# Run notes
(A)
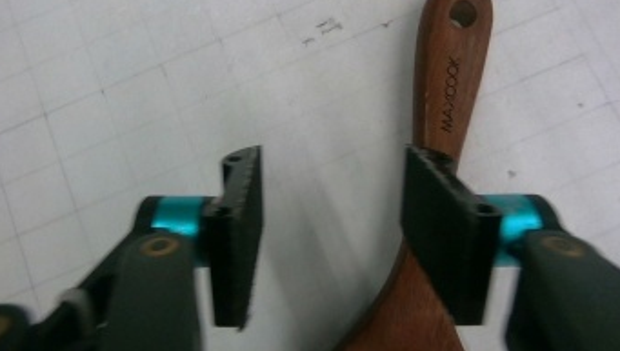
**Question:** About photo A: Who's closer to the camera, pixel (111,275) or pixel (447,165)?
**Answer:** pixel (111,275)

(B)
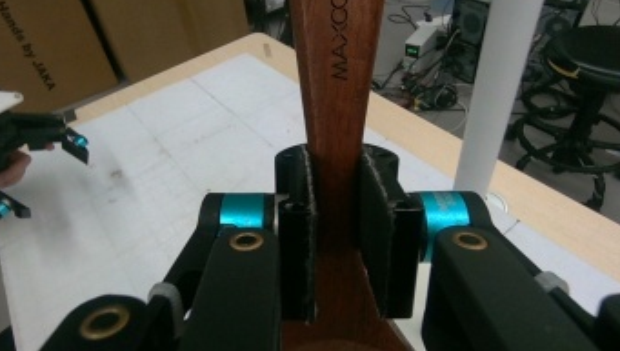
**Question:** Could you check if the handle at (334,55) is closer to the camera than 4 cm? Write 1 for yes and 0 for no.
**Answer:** 0

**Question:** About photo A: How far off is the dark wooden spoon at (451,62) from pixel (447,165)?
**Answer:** 5.2 cm

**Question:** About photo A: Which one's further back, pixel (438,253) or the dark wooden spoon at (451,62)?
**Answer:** the dark wooden spoon at (451,62)

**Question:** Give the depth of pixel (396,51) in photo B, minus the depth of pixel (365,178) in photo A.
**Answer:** 183.4 cm

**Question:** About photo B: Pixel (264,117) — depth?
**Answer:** 63.0 cm

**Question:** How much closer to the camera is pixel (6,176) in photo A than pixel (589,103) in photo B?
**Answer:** 103.7 cm

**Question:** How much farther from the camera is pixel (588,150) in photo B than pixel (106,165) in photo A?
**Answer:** 114.7 cm

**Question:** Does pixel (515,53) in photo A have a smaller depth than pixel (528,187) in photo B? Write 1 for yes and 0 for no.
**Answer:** 1

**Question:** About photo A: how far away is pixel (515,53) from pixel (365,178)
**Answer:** 6.9 cm

